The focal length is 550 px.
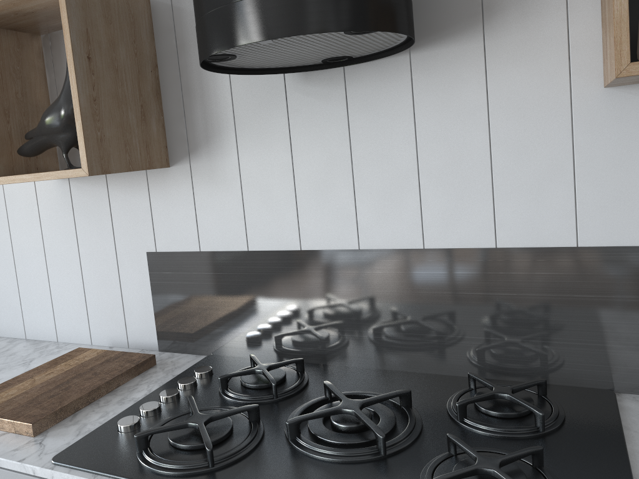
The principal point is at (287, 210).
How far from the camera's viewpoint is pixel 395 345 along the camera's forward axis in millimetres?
1298

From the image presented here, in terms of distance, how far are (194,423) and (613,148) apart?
0.96 m

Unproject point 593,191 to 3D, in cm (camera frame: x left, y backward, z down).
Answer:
(-60, -108, -4)

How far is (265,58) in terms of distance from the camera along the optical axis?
1121 mm

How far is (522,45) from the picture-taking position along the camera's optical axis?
43.2 inches

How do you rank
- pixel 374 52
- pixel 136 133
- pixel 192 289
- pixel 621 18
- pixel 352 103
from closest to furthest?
1. pixel 621 18
2. pixel 374 52
3. pixel 352 103
4. pixel 136 133
5. pixel 192 289

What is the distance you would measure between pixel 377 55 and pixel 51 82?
1027 mm

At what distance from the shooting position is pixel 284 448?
101 cm

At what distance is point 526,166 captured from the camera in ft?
3.69

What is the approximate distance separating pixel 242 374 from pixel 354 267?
362 millimetres

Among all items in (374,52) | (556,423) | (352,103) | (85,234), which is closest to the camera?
(556,423)

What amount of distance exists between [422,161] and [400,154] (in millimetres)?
53

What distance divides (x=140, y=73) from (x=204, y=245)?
0.48 m

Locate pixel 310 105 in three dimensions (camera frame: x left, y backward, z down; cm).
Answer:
(-5, -131, -25)

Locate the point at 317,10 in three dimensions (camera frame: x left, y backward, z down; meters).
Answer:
(-0.05, -0.87, -0.31)

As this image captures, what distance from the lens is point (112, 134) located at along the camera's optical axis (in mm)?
1327

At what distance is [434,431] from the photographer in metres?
1.02

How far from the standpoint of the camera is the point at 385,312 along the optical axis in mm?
1297

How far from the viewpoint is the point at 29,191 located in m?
1.78

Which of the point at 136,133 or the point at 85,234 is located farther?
the point at 85,234

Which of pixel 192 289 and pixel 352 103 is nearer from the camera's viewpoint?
pixel 352 103

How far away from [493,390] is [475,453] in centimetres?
23

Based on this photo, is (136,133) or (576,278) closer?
(576,278)
